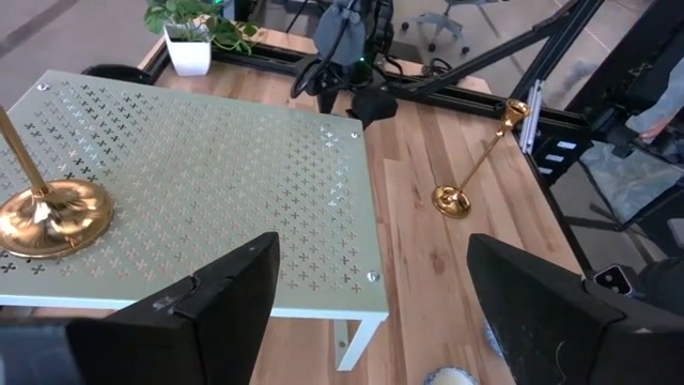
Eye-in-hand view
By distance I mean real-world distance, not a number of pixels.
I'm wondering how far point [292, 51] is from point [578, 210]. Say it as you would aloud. Two hundred seven centimetres.
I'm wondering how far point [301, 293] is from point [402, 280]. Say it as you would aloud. Twenty-four centimetres.
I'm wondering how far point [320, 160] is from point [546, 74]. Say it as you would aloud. Sixty-one centimetres.
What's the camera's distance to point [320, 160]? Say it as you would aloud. Thirty-four centimetres.
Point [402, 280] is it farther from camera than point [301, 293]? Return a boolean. True
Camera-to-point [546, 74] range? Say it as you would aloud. Seventy-one centimetres.
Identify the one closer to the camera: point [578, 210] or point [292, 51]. Point [292, 51].
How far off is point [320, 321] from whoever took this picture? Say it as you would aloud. Thirty-nine centimetres.
